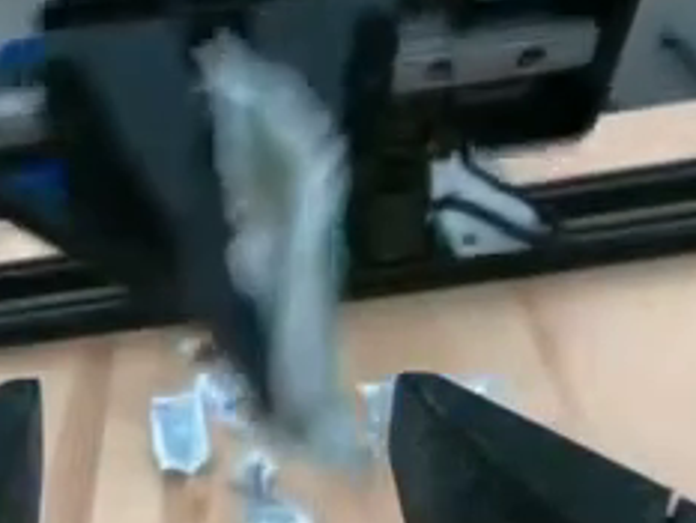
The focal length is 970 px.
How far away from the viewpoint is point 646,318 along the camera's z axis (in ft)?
1.846

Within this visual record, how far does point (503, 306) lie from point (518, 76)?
1.170ft

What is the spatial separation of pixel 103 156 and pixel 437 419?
0.392ft

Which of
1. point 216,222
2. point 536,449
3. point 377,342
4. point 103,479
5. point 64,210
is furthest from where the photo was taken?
point 377,342

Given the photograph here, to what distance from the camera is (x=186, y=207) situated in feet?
0.579

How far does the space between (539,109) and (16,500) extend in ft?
0.603

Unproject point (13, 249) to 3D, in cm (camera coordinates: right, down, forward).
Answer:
(-24.0, -0.8, 66.9)

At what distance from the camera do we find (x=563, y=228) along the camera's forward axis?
0.615 metres

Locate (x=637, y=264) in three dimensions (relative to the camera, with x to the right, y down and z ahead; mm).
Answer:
(159, 1, 606)

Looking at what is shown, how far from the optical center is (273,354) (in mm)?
160

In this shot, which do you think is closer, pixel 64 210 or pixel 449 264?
pixel 64 210

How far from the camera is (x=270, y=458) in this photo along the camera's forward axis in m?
0.488

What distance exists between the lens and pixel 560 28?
22.5 centimetres

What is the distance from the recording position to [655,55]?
267.8cm

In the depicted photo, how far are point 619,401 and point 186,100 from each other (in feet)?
1.227

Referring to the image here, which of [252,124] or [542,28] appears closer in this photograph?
[252,124]

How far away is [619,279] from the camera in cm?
59.3

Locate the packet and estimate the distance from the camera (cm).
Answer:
(273, 258), 17.0 cm
